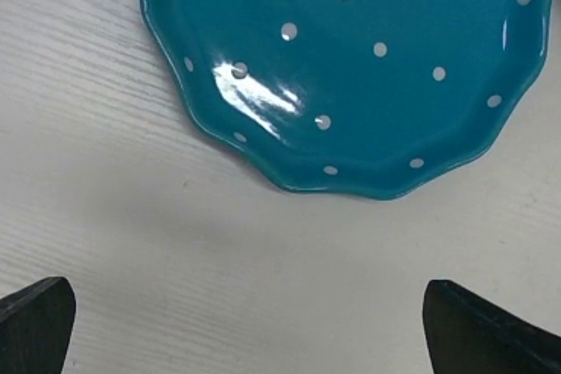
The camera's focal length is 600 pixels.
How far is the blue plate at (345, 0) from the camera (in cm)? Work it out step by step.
Actual span ≈ 18.9 cm
Edge pixels: (148, 23), (548, 23)
Span in pixels = 548 − 148 = 400 px
Distance from the camera = focal length × actual span / span in pixels = 600 × 18.9 / 400 = 28.4 cm
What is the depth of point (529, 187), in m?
0.322
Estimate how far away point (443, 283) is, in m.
0.139
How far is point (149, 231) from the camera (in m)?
0.284
